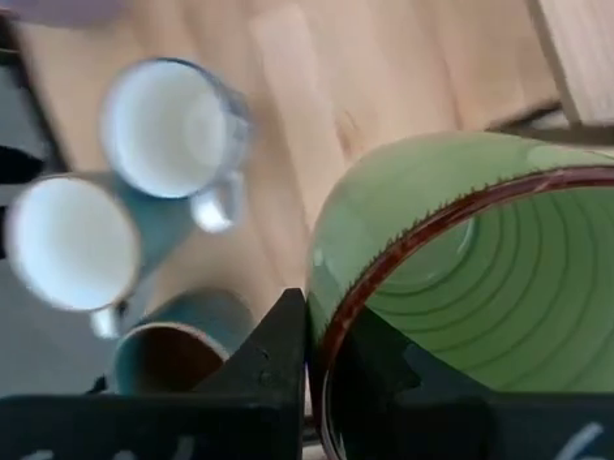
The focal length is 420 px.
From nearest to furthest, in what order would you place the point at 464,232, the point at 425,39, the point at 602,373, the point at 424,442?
the point at 424,442, the point at 602,373, the point at 464,232, the point at 425,39

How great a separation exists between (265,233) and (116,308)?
13.8 cm

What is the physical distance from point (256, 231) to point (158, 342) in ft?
0.399

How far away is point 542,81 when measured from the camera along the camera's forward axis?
12.44 inches

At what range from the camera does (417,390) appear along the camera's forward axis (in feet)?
0.195

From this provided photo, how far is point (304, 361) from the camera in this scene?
0.076 m

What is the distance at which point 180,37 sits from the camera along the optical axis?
0.338 m

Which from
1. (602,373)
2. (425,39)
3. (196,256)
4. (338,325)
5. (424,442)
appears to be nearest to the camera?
(424,442)

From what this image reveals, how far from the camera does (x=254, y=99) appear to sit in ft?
1.125

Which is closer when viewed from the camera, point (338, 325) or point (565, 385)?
point (338, 325)

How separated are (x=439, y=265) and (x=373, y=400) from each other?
105 mm

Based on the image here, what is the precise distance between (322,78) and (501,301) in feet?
0.796

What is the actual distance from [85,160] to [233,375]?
1.234ft

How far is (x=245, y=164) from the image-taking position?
0.356 m

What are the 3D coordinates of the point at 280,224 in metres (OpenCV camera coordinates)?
(-0.023, -0.004, 0.364)

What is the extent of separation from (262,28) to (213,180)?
0.152 m

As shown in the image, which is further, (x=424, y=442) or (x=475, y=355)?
(x=475, y=355)

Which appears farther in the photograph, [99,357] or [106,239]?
[99,357]

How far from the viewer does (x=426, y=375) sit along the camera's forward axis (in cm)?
6.4

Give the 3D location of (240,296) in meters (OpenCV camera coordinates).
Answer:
(-0.061, 0.061, 0.382)

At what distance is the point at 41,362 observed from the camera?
1467 mm

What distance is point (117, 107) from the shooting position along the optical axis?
248 millimetres

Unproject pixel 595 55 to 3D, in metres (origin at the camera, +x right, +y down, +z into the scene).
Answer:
(0.119, -0.072, 0.182)
